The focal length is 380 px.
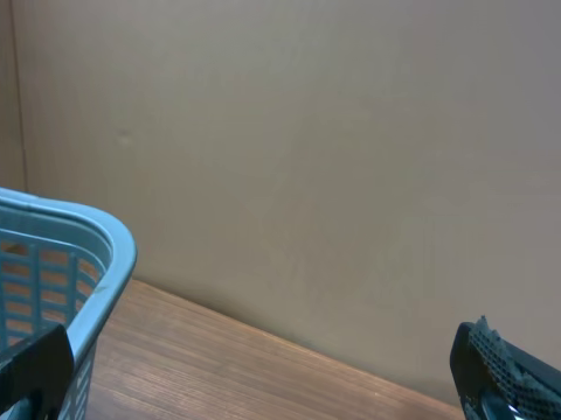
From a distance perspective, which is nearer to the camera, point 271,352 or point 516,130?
point 516,130

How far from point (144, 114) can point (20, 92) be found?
0.220m

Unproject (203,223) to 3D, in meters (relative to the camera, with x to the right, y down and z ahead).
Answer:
(-0.119, 0.021, 0.584)

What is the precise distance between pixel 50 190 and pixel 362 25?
564 mm

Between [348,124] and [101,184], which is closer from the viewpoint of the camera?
[348,124]

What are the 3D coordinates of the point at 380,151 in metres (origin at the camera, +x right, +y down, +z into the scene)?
(0.121, -0.072, 0.465)

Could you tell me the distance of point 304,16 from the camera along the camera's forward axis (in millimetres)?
425

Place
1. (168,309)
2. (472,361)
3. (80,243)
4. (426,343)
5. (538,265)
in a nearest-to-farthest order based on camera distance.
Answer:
(472,361) → (80,243) → (538,265) → (426,343) → (168,309)

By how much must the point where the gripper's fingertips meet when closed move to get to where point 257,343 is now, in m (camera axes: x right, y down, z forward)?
(-0.031, 0.179, 0.504)

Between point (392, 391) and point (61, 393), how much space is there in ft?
1.947

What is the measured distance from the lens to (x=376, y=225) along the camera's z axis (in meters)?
0.508

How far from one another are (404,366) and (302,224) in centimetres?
28.3

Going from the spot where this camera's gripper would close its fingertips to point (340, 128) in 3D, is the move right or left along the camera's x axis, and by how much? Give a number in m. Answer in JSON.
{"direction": "right", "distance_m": 0.078}

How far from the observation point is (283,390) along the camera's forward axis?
0.538 metres

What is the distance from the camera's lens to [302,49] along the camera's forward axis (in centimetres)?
44.0

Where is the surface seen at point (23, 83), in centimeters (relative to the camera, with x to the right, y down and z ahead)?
(-39.4, -19.5, 56.0)

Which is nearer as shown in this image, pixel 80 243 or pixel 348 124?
pixel 80 243

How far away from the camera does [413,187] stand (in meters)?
0.474

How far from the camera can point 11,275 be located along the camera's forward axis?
330 mm

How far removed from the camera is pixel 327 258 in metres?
0.550

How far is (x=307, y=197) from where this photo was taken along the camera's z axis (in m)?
0.518

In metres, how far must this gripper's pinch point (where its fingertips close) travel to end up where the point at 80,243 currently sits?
0.275

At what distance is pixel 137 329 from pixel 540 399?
58.0 centimetres

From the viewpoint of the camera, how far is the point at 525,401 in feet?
0.235

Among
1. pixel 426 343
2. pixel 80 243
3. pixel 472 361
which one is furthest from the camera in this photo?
pixel 426 343

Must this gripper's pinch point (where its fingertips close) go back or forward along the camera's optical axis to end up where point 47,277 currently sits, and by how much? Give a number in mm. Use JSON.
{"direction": "forward", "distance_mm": 247}

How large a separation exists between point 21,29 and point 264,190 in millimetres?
418
